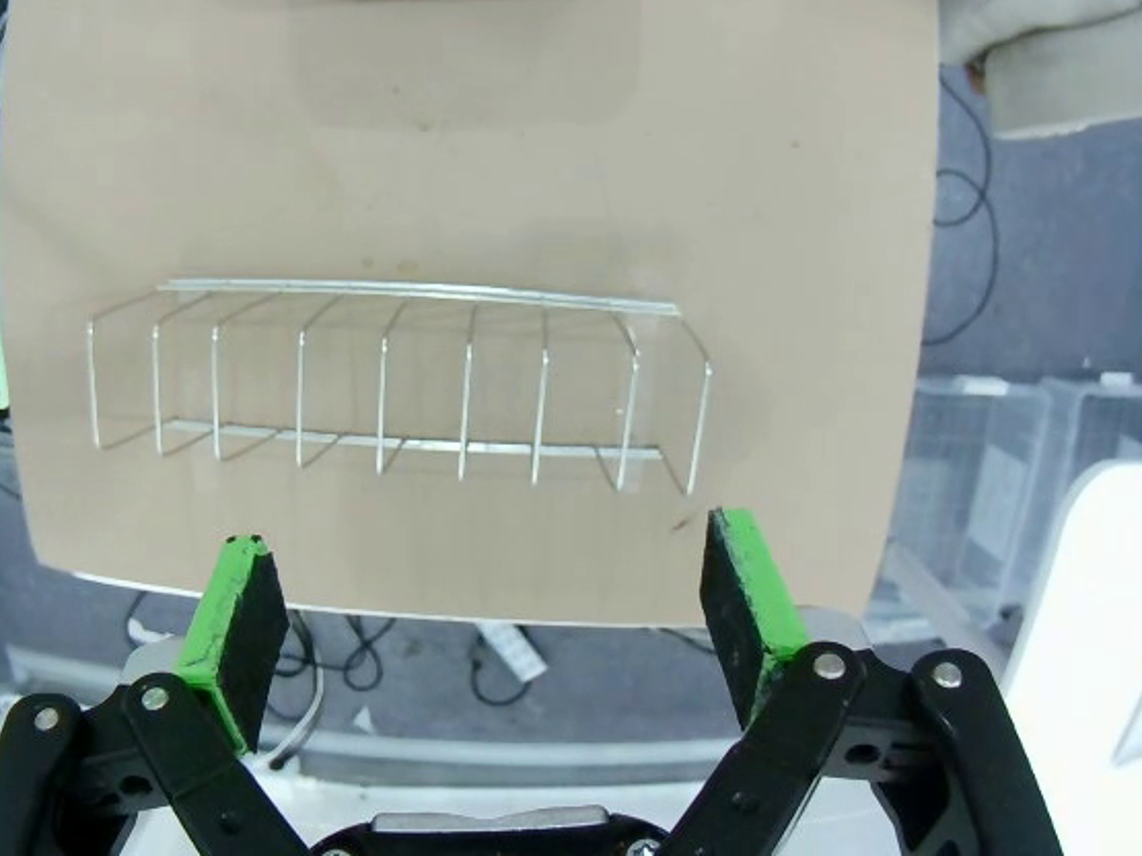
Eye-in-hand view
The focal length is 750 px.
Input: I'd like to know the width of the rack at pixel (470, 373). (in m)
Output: Approx. 0.108 m
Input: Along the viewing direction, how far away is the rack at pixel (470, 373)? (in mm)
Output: Approx. 421 mm
